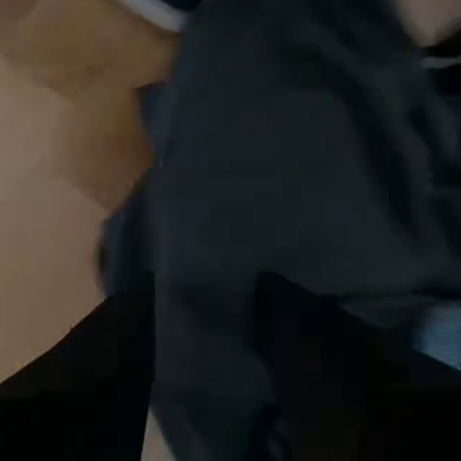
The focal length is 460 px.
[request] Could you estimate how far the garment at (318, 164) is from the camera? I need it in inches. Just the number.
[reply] 6.5
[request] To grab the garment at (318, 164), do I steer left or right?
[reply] right
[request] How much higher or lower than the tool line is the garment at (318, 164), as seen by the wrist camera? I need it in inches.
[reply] 0.6 up
